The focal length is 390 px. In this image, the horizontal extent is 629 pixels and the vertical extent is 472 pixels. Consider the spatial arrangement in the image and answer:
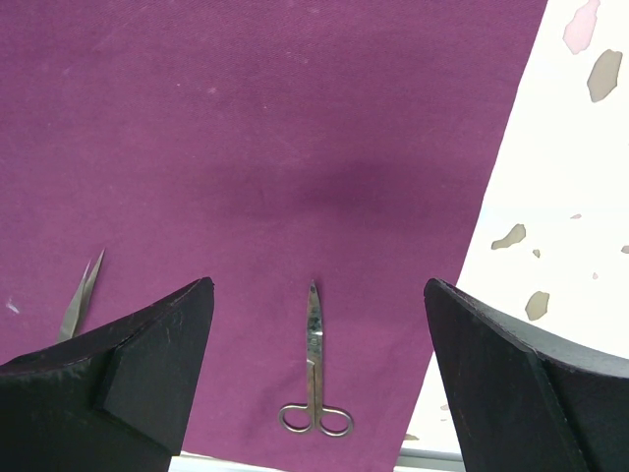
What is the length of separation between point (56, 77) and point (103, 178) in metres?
0.052

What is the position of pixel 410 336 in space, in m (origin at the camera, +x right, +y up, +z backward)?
(0.053, -0.057, -0.233)

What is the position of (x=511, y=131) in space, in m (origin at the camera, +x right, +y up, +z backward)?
(0.087, 0.051, -0.176)

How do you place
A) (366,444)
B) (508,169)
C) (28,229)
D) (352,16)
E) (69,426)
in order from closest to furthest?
(69,426), (352,16), (508,169), (28,229), (366,444)

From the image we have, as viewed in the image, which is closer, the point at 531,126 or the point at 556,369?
the point at 556,369

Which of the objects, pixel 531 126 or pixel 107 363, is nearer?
pixel 107 363

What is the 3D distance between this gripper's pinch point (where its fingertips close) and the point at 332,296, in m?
0.079

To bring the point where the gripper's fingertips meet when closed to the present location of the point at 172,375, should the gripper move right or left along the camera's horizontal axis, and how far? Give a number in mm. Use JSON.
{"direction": "left", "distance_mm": 41}

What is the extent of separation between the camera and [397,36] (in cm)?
16.4

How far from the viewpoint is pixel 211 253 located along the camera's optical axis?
22.3 centimetres

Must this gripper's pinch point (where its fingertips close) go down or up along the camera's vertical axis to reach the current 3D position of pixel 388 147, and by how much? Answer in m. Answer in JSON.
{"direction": "up", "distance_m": 0.063}

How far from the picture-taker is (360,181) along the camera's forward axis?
19.4 cm

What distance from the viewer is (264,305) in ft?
0.773

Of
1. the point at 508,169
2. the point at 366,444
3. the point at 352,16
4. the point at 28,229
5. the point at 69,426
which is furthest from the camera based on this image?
the point at 366,444

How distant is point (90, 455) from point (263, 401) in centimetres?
21.3

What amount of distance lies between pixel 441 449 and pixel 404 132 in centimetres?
22.9

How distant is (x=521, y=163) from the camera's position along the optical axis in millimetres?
182

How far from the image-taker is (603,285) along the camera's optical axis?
0.670ft

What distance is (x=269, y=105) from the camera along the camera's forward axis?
0.599 ft

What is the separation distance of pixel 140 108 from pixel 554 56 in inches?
7.52

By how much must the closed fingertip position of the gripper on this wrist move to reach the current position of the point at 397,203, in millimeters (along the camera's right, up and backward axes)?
(40, 38, -47)

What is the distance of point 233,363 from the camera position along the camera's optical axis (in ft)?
0.854

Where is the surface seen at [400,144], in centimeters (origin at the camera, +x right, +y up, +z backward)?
(3.7, 4.7, -18.4)

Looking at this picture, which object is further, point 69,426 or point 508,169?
point 508,169

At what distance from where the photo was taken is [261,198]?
204 mm

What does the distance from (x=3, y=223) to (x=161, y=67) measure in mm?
146
